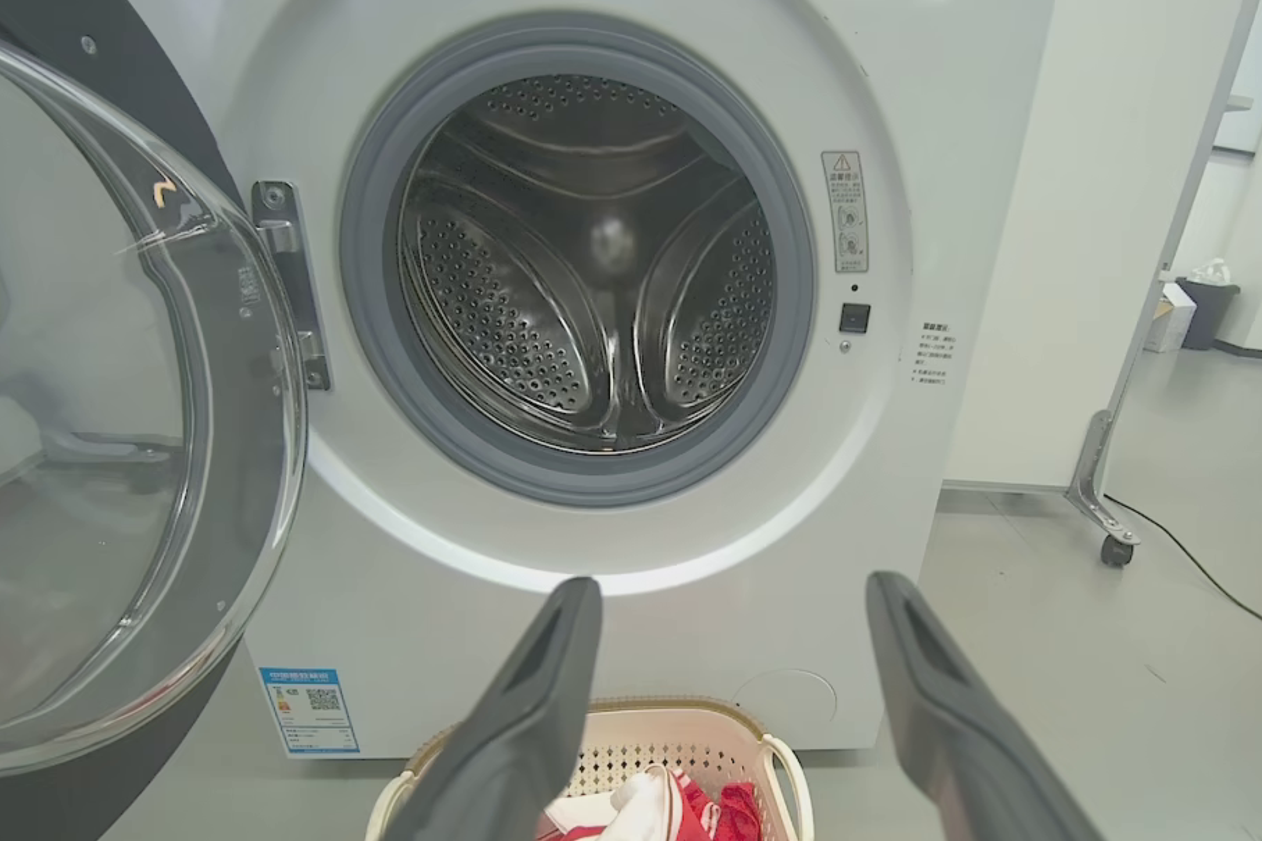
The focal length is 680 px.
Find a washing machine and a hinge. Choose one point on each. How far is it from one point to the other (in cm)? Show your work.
Washing machine: at (335, 288), depth ≈ 44.1 cm
Hinge: at (273, 193), depth ≈ 40.6 cm
Gap across the image ≈ 5.4 cm
Depth gap = 44.1 − 40.6 = 3.5 cm
Total distance = √(gap across the image² + depth gap²) = √(5.4² + 3.5²) = 6.4 cm
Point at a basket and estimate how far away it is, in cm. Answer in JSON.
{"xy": [687, 733], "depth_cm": 54.3}
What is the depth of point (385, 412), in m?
0.479
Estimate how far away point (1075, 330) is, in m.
1.075
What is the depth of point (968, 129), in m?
0.416
